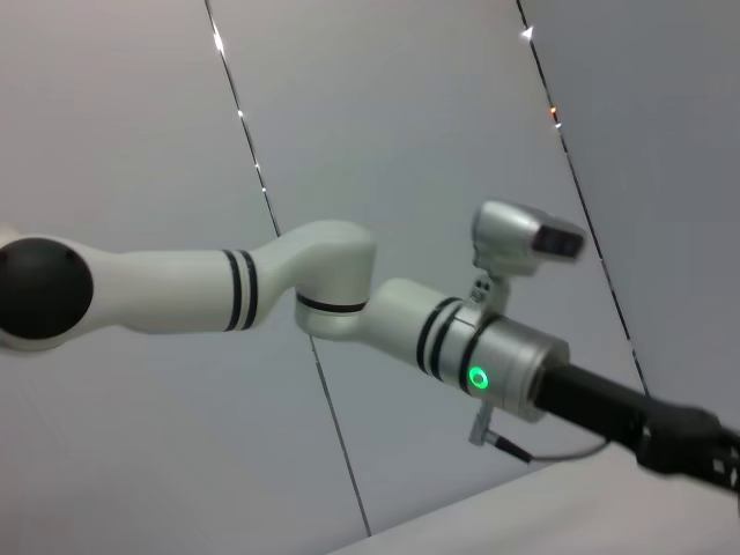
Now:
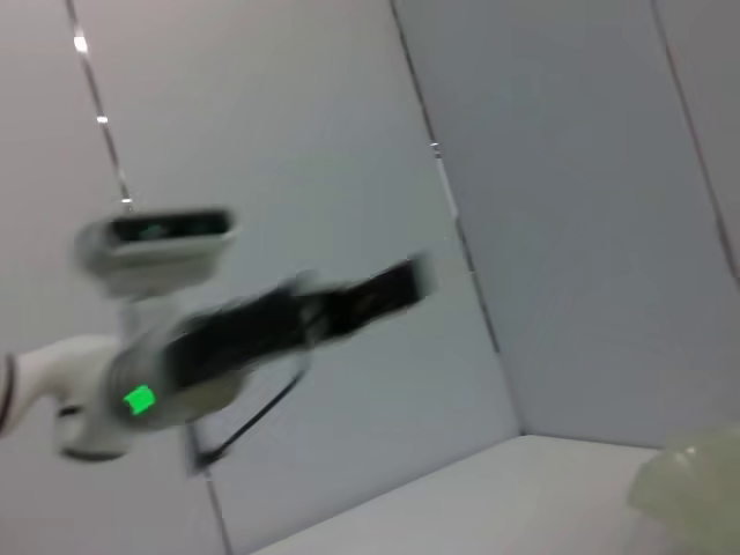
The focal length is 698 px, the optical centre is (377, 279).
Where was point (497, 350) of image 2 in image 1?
[630, 339]
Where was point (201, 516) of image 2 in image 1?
[338, 491]
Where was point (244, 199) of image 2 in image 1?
[374, 189]
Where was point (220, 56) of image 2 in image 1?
[351, 51]
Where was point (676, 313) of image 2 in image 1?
out of view
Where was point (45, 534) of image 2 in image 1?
[199, 502]
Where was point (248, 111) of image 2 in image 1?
[377, 104]
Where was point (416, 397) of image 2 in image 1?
hidden
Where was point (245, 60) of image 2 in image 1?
[375, 54]
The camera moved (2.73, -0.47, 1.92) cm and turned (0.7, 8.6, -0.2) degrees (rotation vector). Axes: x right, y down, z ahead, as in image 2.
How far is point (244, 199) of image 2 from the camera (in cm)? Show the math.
Match in image 1: (374, 189)
Lens distortion: small
Corrected for the turn = (374, 189) rotated by (-0.7, -8.6, 0.2) degrees = (269, 196)
Disparity in x = 269 − 244 = 25 px
Pixels from centre = 269 − 377 = -108 px
Depth = (focal length × move right − pixels from centre × move ahead) ÷ disparity = (698 × 2.73 − (-108) × 1.92) ÷ 25 = (1905.54 − (-207.36)) ÷ 25 = 2112.9 ÷ 25 = 84.5 cm
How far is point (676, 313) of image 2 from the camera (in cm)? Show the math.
Match in image 1: out of view, so can't triangulate
Depth ≈ 64.6 cm
